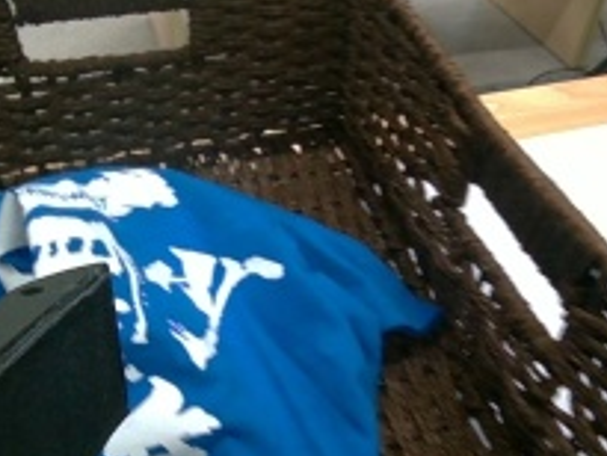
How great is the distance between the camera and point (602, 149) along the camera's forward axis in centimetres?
43.3

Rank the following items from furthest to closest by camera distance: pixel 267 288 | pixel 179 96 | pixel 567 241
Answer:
pixel 179 96 → pixel 267 288 → pixel 567 241

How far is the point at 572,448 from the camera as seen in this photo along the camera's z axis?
0.210m

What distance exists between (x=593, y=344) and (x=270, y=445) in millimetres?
121

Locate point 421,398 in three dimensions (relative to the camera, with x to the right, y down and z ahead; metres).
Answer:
(0.052, 0.075, 0.274)

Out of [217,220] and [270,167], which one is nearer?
[217,220]

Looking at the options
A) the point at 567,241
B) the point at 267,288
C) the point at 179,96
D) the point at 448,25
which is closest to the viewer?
the point at 567,241

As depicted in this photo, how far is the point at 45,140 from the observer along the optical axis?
36.3 cm

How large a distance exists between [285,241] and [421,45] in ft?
0.348

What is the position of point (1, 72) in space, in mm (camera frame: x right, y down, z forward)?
(-146, -75, 336)

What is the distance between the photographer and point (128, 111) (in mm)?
368

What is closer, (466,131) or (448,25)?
(466,131)

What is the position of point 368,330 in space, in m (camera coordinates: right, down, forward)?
(0.028, 0.043, 0.268)

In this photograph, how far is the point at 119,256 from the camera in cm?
24.1

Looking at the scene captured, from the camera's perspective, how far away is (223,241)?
28.5 centimetres

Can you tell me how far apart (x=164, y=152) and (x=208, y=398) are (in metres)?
0.196

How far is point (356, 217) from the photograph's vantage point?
361 mm

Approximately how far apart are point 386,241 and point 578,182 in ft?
0.483

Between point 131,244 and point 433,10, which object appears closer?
point 131,244

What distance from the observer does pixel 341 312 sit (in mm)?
266

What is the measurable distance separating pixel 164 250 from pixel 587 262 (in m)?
0.169

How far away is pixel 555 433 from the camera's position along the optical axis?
0.712 ft

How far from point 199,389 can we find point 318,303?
6.1 cm
